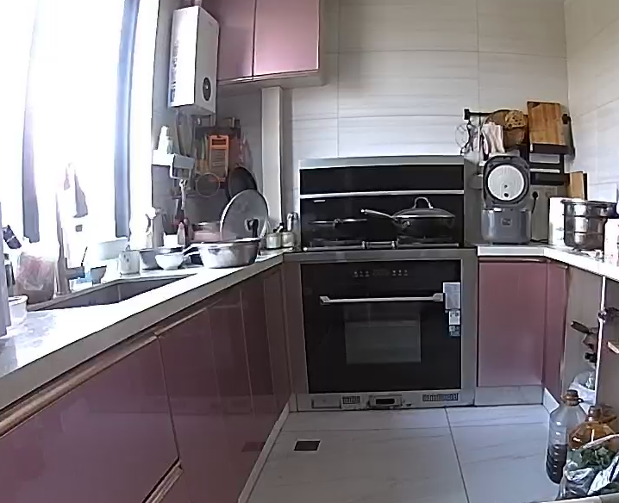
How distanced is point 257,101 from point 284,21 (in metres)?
0.495

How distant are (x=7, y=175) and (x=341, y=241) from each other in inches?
64.08

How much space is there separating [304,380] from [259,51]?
1746 millimetres

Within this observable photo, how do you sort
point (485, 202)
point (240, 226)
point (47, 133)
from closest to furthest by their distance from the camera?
point (47, 133) → point (240, 226) → point (485, 202)

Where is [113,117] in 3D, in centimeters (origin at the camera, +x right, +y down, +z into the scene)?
(-93.8, -65.1, 233.8)

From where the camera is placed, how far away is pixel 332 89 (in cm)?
297.0

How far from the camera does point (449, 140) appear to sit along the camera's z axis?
2.886 metres

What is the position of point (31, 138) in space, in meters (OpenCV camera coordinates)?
(-0.991, -0.434, 1.664)

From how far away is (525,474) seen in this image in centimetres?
170.8

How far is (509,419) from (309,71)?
6.693 ft

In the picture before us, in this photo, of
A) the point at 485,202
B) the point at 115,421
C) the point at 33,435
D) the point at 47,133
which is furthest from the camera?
the point at 485,202

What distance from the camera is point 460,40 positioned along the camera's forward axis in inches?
111.57

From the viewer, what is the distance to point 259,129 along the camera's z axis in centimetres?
301.0

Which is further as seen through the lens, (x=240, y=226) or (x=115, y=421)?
(x=240, y=226)

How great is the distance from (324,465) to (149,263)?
1.073 metres

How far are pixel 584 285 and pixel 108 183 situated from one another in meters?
2.081

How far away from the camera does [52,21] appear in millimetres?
1732

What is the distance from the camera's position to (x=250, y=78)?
109.39 inches

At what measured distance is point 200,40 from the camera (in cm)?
253.0

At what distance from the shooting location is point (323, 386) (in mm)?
2536

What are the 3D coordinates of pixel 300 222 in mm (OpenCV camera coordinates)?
(-51, -157, 2893)

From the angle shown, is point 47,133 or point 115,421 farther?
point 47,133

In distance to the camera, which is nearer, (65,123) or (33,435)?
(33,435)
